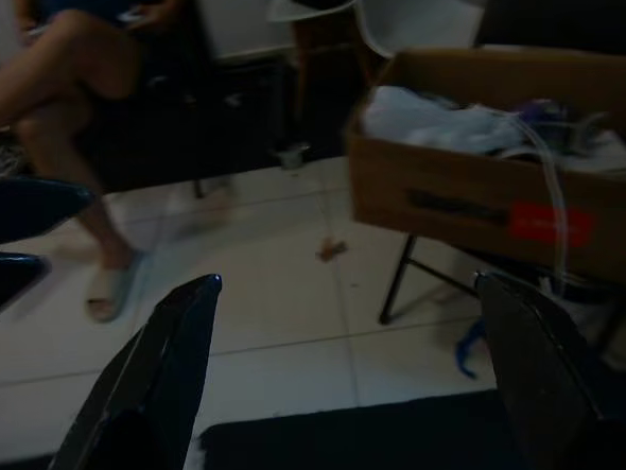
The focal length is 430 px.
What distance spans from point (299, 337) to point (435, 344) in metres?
0.307

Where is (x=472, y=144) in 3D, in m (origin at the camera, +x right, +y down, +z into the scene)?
(0.216, -0.123, 0.583)

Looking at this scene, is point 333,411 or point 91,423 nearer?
point 91,423

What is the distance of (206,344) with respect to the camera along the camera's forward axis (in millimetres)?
98

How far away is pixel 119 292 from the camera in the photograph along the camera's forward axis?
1176mm

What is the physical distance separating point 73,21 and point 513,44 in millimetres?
869

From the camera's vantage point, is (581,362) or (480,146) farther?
(480,146)

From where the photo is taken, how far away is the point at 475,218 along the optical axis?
1.971 feet

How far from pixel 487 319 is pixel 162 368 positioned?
7.5 centimetres

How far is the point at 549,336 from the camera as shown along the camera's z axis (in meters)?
0.078

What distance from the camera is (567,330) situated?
0.080m

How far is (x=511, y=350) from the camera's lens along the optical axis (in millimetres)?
90

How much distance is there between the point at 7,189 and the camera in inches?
6.76

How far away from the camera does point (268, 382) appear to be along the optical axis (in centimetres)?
95.3

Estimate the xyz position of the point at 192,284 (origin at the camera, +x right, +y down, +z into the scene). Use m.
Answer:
(-0.029, 0.012, 0.105)

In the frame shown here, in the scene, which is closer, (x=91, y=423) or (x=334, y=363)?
(x=91, y=423)

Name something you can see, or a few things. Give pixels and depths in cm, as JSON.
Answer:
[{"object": "small brown scrap", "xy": [330, 251], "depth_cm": 120.6}]

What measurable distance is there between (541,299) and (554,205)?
0.509m
